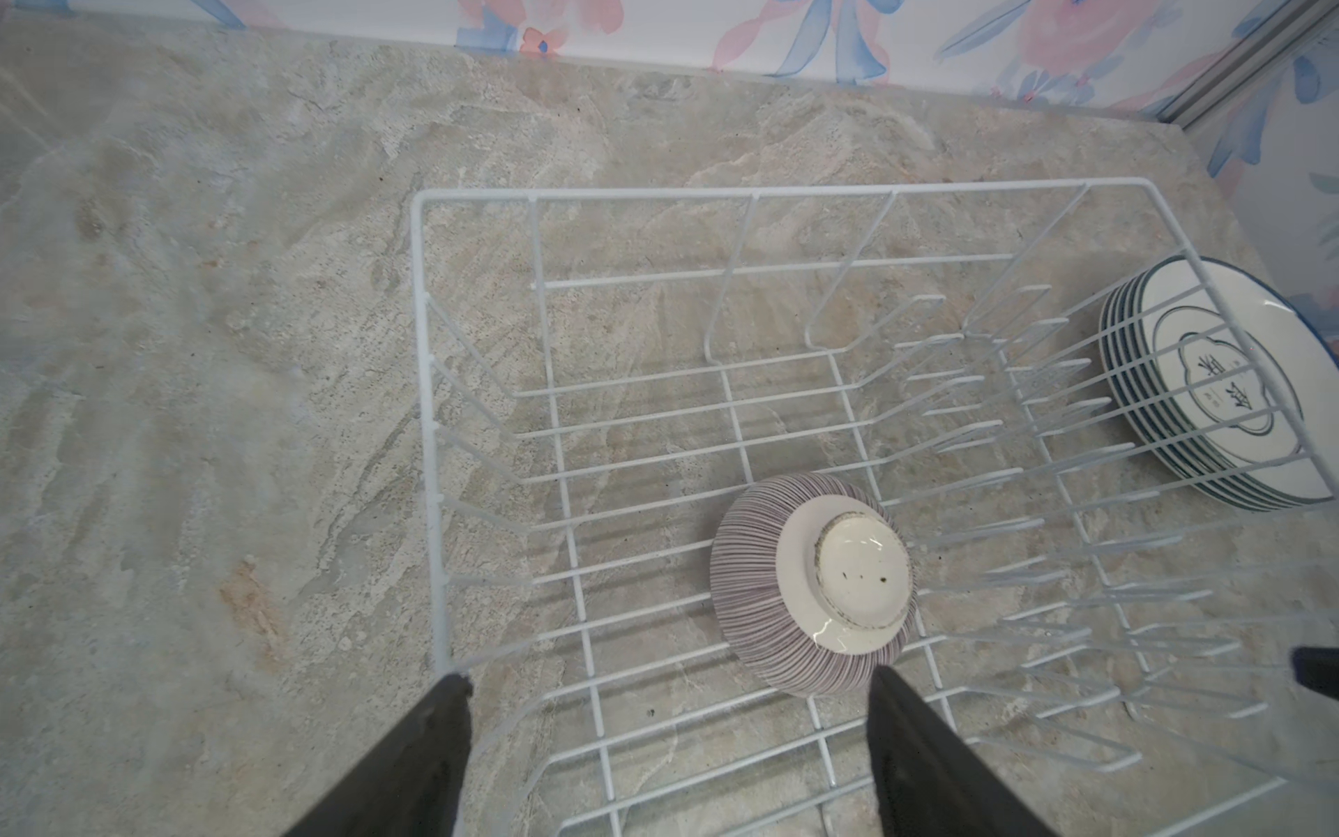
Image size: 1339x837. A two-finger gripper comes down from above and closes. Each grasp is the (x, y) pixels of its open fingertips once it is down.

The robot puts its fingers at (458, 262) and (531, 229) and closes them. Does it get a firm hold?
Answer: No

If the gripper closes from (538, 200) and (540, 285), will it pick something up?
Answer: Yes

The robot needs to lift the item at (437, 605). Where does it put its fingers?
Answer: [[504, 216], [557, 264]]

